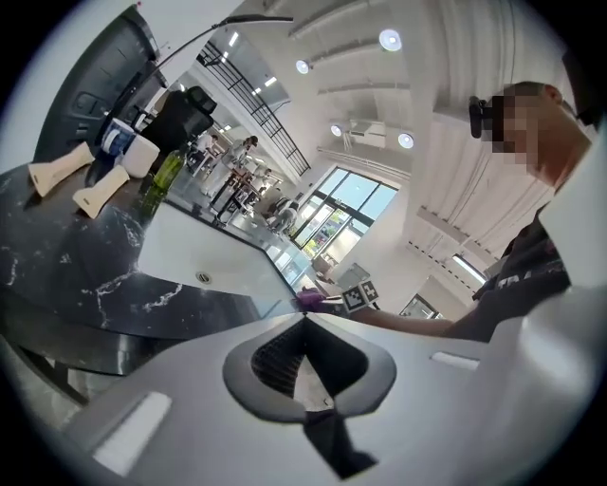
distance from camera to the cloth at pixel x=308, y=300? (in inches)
18.2 in.
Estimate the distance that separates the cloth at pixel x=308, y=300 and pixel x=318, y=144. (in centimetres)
688.1 cm.
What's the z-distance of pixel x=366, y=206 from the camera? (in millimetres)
4564 mm.
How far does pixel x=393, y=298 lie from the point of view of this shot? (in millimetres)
3296 mm.
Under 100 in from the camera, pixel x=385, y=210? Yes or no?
No.
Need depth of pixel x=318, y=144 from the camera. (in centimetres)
561.8 cm.
